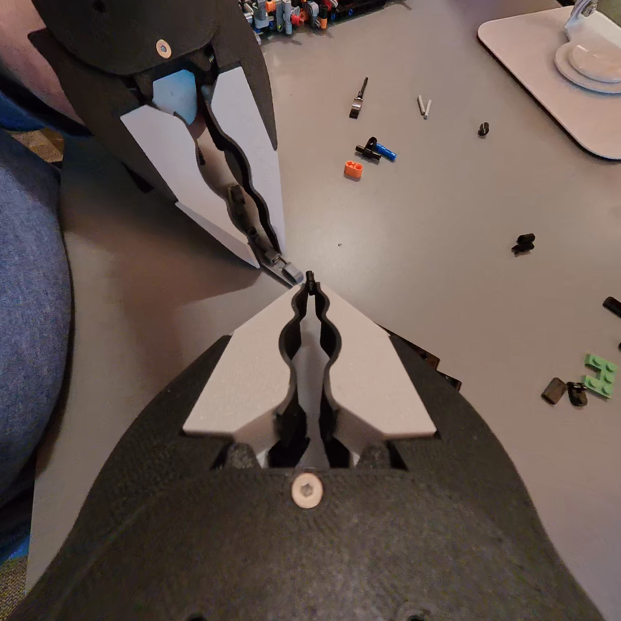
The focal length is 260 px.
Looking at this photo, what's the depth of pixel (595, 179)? Approx. 9.0 in
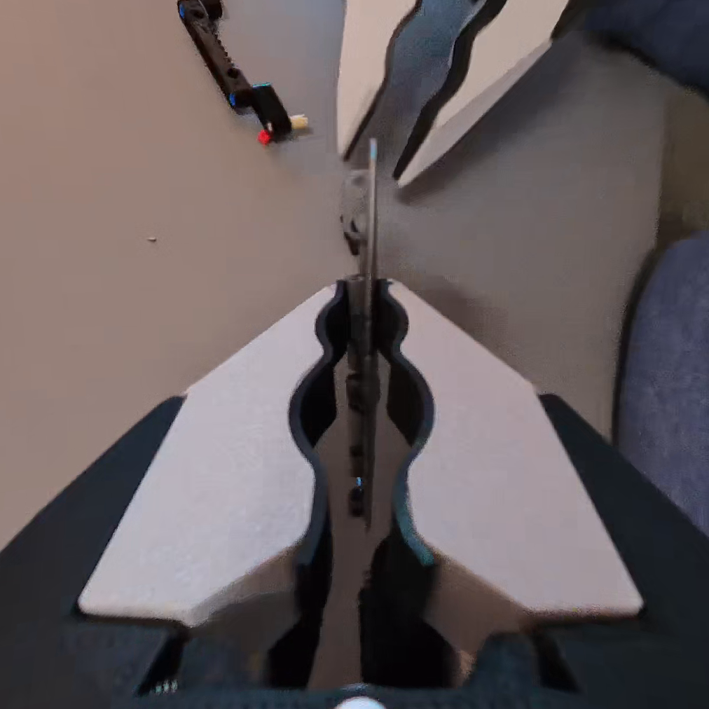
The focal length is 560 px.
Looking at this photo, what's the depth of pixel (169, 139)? Approx. 8.3 in
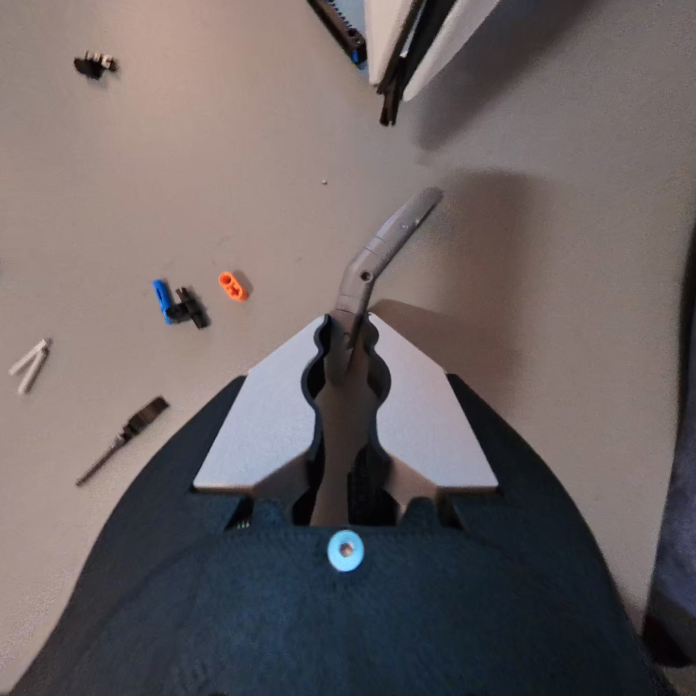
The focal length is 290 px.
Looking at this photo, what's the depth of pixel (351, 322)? Approx. 5.9 in
